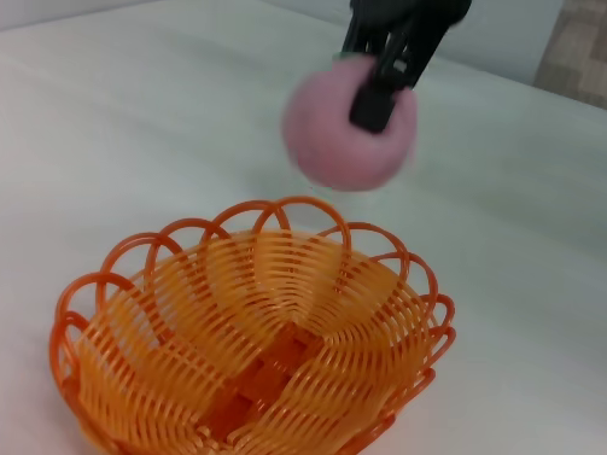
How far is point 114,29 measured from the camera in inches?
24.41

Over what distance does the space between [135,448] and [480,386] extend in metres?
0.156

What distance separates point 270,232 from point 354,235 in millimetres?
82

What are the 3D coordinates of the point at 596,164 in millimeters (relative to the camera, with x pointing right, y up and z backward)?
(228, 49, -569)

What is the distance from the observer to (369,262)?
318 mm

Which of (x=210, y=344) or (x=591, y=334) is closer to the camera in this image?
(x=210, y=344)

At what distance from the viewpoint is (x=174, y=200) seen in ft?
1.282

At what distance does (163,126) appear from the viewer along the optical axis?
1.549 ft

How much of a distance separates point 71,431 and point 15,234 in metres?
0.123

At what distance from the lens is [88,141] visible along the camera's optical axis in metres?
0.431

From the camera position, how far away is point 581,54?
259.5cm

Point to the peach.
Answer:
(332, 152)

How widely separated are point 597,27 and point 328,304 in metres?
3.160

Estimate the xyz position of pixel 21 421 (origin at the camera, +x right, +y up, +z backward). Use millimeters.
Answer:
(-92, -63, -246)

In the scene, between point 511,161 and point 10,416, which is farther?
point 511,161

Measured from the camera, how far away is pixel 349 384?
10.84 inches

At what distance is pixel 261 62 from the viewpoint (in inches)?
24.73
